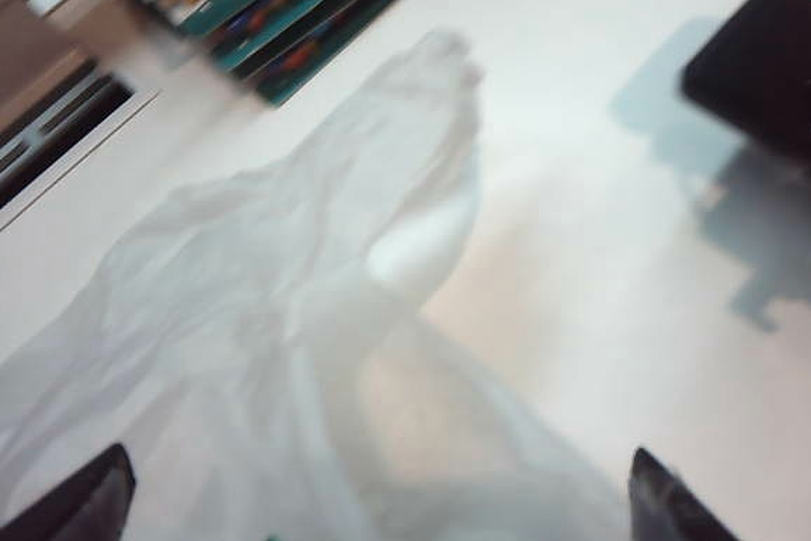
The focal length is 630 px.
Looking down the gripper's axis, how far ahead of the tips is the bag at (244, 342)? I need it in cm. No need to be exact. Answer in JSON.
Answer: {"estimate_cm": 6}
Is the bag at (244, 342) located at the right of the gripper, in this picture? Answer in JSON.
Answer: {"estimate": false}
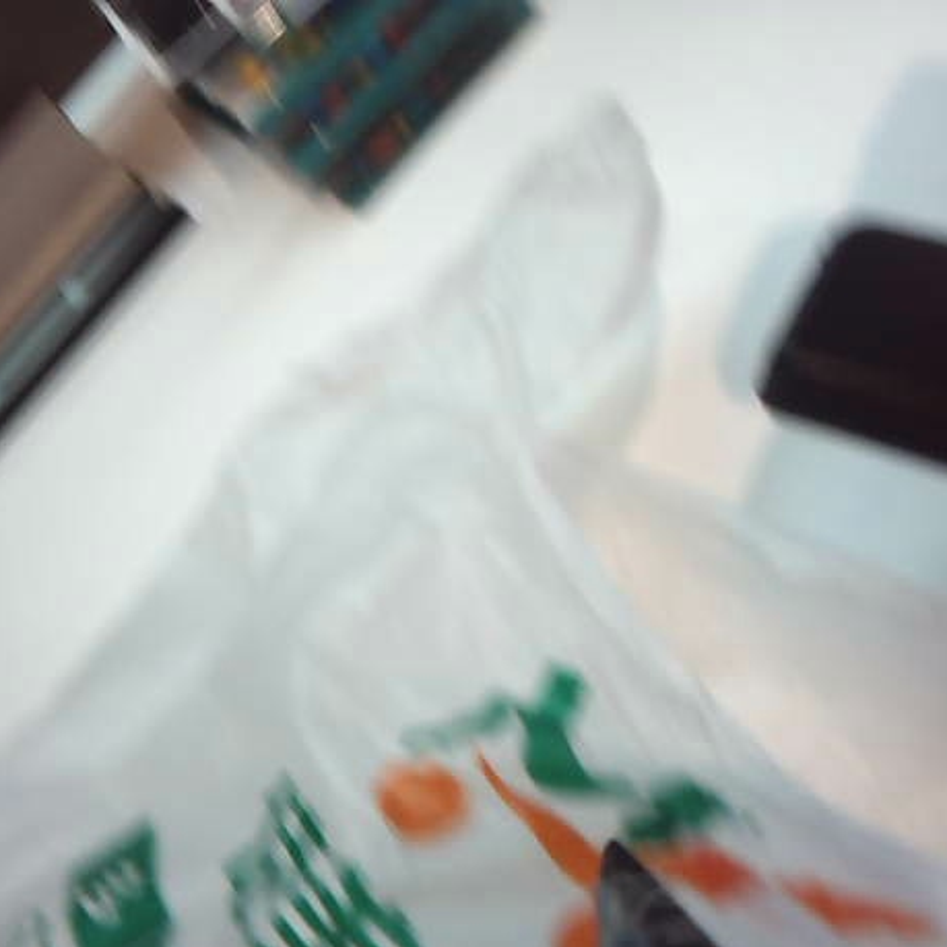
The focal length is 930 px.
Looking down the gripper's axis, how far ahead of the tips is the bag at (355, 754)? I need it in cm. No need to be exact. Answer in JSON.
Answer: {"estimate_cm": 18}
